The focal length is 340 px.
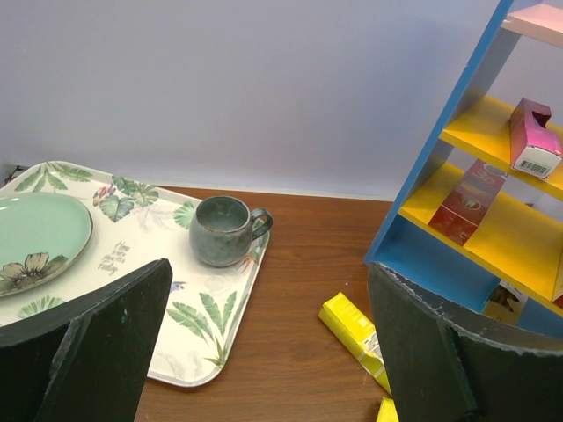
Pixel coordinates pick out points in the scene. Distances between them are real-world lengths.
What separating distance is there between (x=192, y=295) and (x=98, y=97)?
37.0 centimetres

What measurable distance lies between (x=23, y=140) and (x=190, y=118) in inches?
12.11

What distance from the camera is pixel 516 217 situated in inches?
21.48

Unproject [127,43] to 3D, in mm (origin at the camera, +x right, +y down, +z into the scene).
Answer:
(-244, -259, 516)

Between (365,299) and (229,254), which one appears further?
(365,299)

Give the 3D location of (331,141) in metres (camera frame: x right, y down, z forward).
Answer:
(0.085, -0.141, 0.665)

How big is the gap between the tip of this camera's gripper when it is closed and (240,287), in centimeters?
38.8

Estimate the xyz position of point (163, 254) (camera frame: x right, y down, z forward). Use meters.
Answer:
(-0.195, 0.064, 0.537)

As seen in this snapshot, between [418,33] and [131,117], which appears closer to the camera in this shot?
[418,33]

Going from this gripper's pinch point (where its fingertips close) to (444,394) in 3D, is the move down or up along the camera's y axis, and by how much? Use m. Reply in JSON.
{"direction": "down", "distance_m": 0.018}

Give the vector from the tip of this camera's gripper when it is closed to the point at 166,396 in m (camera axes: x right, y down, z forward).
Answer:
(-0.134, 0.192, 0.253)

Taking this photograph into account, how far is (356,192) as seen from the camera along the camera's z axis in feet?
2.49

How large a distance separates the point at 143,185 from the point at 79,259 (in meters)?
0.18

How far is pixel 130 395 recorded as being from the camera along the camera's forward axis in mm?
109

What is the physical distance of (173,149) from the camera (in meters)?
0.65

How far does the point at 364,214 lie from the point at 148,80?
47.0 cm

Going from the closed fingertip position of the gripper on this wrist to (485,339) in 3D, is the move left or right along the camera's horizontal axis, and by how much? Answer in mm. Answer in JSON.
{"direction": "right", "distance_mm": 49}

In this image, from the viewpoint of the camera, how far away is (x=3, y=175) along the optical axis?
635 mm

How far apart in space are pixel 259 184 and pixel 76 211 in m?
0.34

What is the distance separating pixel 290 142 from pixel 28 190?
470 millimetres

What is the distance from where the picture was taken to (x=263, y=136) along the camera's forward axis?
646 millimetres

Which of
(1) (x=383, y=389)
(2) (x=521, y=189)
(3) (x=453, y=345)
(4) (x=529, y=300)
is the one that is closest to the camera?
(3) (x=453, y=345)

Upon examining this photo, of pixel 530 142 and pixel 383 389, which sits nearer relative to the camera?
pixel 530 142

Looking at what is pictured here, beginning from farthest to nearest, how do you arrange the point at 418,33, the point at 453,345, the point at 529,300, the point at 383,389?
the point at 529,300 > the point at 418,33 > the point at 383,389 > the point at 453,345

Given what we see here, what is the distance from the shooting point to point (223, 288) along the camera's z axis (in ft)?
1.69

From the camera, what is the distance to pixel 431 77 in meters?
0.60

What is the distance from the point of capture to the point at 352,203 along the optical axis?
0.72 meters
